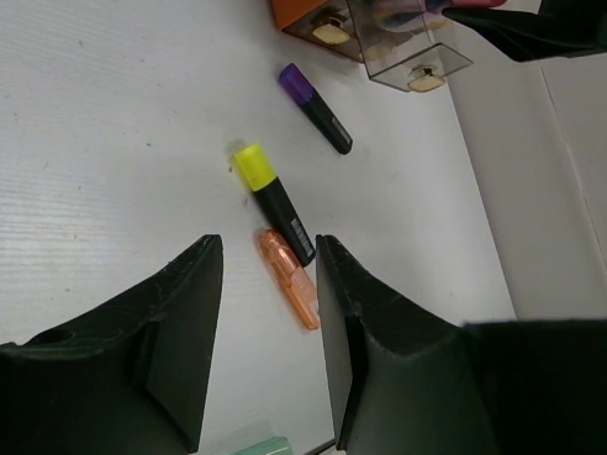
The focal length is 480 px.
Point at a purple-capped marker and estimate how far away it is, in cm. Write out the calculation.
Location: (294, 80)
Endpoints: (284, 70), (349, 151)
Size in pixels = √((349 - 284)² + (151 - 70)²) = 104 px
Actual size ≈ 10.4 cm
Depth = focal length · actual size / size in pixels = 480 · 10.4 / 104 = 48.0 cm
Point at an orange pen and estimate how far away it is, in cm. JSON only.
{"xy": [294, 280], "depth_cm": 36.1}
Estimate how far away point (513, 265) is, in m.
0.766
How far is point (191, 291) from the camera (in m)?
0.106
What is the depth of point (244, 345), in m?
0.322
